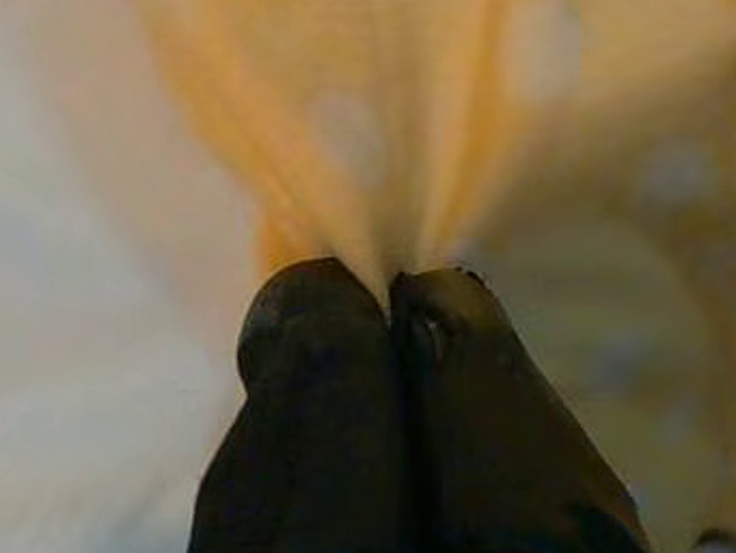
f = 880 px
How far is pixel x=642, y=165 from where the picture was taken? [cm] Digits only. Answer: 10.2
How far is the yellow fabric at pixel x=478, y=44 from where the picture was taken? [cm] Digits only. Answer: 9.3
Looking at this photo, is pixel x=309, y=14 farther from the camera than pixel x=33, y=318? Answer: No
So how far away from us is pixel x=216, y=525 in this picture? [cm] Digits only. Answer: 6.4
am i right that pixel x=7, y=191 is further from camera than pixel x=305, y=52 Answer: Yes
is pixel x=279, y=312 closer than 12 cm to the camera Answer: Yes
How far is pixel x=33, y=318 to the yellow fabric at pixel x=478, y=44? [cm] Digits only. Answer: 7.5
